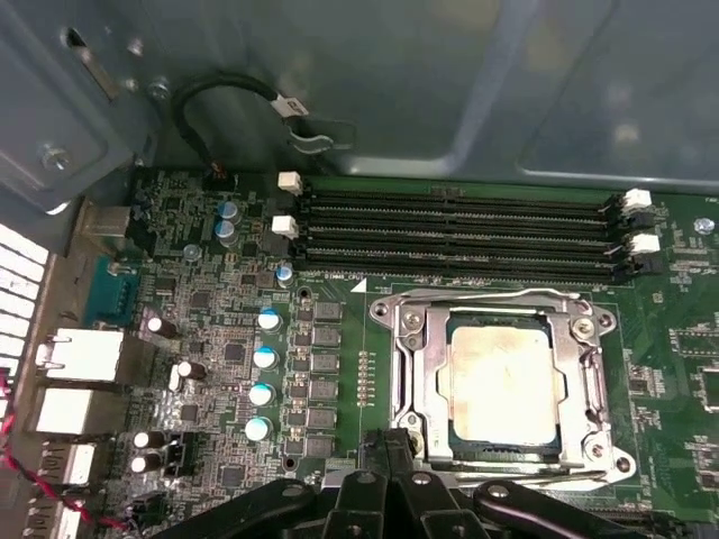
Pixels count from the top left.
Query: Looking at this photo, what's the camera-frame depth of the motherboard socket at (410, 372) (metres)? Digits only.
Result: 0.173
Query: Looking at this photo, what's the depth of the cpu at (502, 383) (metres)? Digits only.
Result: 0.169
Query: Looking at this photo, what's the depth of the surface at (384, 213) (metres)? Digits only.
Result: 0.198
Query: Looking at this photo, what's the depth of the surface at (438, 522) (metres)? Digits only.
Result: 0.088
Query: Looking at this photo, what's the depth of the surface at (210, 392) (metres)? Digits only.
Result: 0.174
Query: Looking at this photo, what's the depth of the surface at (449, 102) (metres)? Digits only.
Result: 0.162
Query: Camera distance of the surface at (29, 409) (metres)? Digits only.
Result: 0.143
